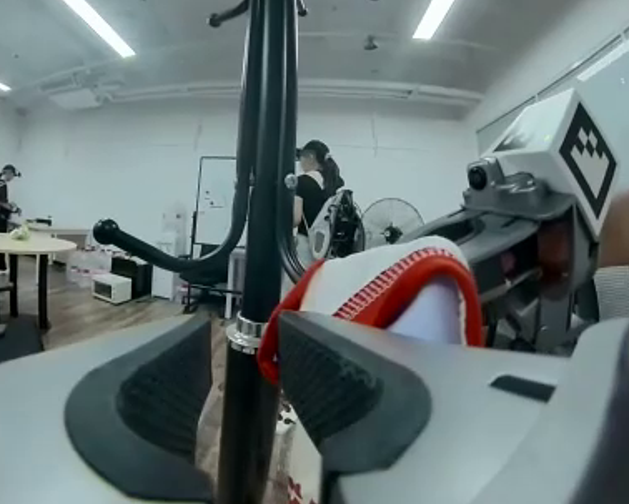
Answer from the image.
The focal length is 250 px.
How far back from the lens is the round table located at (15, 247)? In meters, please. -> Approx. 0.98 meters
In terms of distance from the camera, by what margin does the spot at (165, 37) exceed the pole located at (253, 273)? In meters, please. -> Approx. 2.00 meters
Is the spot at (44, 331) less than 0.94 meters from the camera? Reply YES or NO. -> NO
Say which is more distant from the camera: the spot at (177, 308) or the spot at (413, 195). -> The spot at (413, 195)
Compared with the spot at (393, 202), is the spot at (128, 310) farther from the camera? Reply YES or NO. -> NO
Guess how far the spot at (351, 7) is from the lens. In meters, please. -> Approx. 2.26 meters
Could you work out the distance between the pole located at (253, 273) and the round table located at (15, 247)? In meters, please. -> Approx. 2.10 meters
